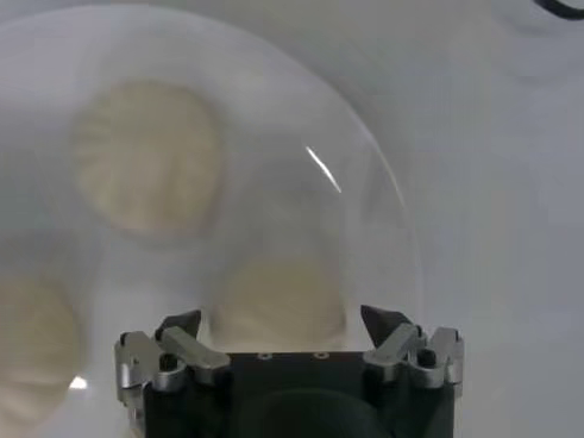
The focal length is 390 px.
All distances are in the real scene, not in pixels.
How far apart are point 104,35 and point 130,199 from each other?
0.087m

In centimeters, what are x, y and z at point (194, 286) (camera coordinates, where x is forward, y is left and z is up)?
(22.6, 5.8, -3.9)

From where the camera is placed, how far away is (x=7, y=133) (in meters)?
0.192

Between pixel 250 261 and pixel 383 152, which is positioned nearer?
pixel 250 261

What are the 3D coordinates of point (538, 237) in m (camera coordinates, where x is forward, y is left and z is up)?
(0.317, -0.192, -0.015)

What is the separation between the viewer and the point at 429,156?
0.288m

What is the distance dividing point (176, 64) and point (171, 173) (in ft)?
0.198

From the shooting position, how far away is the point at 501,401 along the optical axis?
30.1cm

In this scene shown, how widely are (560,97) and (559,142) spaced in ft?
0.121

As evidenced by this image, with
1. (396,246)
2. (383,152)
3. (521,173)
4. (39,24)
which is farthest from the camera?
(521,173)

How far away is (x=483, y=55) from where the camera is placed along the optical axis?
1.008 feet

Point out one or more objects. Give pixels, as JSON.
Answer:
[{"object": "baozi", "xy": [281, 298]}]

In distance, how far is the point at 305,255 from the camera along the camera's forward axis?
0.246 meters

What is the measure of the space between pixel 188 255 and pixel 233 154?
66mm

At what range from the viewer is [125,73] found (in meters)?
0.209

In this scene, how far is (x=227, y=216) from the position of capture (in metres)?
0.233

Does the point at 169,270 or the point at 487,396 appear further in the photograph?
the point at 487,396

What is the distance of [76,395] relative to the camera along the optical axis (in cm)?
20.5
